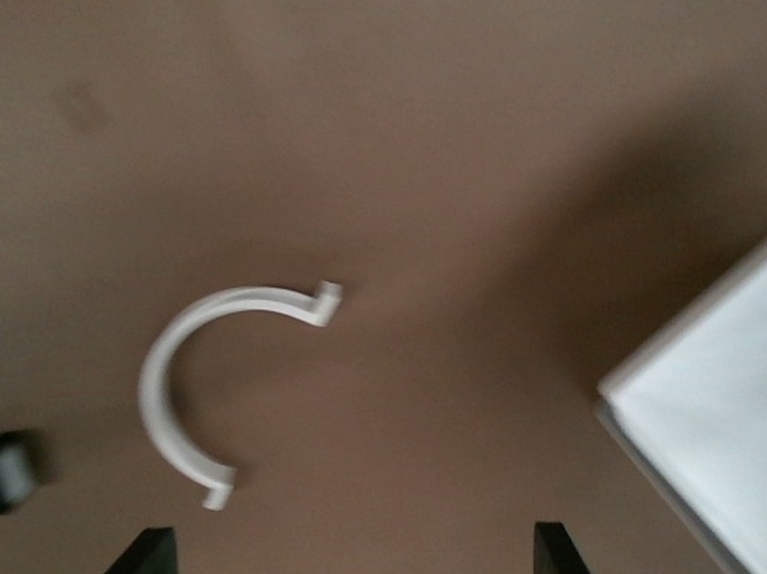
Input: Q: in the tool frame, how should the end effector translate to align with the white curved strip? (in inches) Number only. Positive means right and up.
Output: (-1.9, 1.5)
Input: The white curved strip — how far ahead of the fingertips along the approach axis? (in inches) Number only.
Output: 10.2
